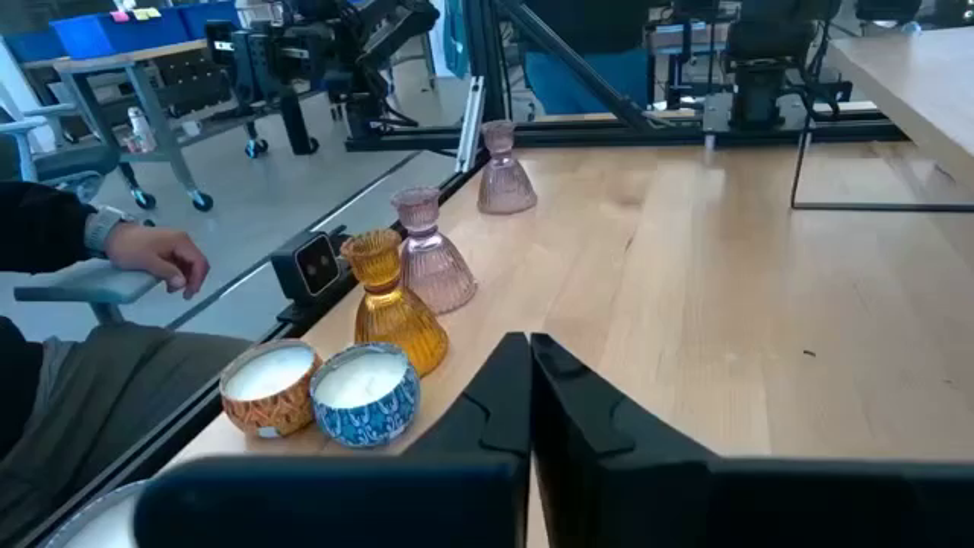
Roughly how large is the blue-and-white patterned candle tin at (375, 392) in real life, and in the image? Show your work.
Real size ~ 5.9 cm
Edges: (314, 405), (419, 384)
Apparent size = sqrt((419 - 314)**2 + (405 - 384)**2) = 107 px
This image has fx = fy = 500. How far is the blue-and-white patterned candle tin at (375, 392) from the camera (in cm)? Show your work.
Depth = focal length * real size / apparent size = 500 * 5.9 / 107 = 27.6 cm
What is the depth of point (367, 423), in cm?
27.0
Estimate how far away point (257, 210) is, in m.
3.10
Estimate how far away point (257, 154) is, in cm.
437.8
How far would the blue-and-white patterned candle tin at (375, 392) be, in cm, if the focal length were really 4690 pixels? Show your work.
Depth = focal length * real size / apparent size = 4690 * 5.9 / 107 = 258.6 cm
